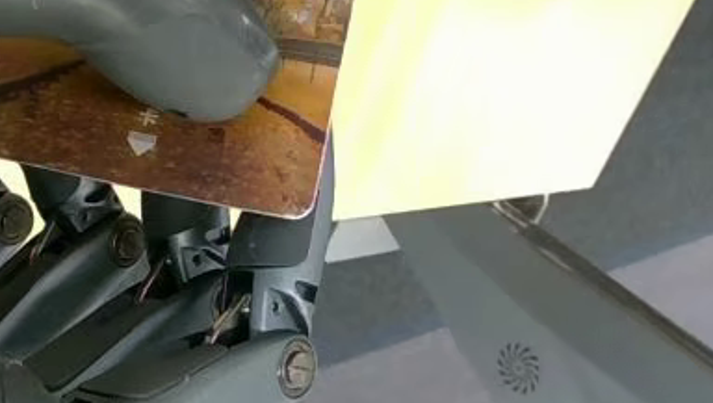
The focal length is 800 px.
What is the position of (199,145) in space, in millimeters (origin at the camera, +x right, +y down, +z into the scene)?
(-24, -9, 121)

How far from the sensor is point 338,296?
6.240 feet

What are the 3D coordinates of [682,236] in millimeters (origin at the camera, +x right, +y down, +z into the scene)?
(1157, 125, 3071)

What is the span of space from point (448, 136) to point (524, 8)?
0.08 metres

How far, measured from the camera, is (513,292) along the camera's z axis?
1455 millimetres

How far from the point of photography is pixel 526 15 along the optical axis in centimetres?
45.2

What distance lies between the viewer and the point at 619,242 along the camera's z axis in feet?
9.14

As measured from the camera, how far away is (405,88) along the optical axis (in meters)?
0.42

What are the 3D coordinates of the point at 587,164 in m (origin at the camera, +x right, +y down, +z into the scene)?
(0.161, -0.027, 0.594)

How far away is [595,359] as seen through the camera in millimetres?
1336

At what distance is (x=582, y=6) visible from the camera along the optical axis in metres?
0.48

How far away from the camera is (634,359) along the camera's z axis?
1.36 metres

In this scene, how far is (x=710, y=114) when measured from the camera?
267.9cm
